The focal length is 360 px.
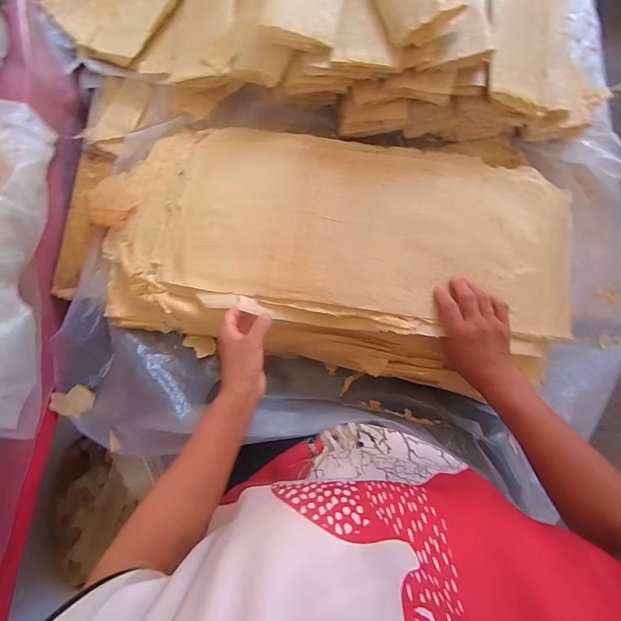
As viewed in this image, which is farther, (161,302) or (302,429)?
(161,302)

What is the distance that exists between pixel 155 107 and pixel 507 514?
2.664 feet

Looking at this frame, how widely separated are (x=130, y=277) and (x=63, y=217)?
8.99 inches

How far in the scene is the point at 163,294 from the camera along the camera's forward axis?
0.57 m

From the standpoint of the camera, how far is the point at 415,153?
0.63 metres

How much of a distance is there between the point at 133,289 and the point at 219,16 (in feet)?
1.75

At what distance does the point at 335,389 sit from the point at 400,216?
0.30m

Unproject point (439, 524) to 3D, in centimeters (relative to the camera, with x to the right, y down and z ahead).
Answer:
(8.7, 14.4, 24.6)

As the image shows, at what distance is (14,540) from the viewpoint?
1.834 ft

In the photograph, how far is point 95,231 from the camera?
24.45 inches

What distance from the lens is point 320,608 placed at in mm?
202

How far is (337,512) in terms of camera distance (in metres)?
0.26

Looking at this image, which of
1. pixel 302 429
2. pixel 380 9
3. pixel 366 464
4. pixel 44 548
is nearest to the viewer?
pixel 366 464

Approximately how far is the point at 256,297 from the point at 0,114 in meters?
0.43

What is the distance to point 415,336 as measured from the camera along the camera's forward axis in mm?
538

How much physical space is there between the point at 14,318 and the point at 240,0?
2.189 feet

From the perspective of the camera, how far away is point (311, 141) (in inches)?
23.75

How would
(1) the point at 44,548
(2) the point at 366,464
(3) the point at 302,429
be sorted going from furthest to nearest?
(1) the point at 44,548 → (3) the point at 302,429 → (2) the point at 366,464

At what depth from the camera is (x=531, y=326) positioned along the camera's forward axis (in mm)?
550

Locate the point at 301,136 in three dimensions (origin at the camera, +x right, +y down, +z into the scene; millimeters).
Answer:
(-15, -291, 610)

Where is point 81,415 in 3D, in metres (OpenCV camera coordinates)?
(-0.418, 0.191, 0.665)

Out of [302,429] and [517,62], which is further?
[517,62]

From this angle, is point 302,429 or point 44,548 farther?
point 44,548
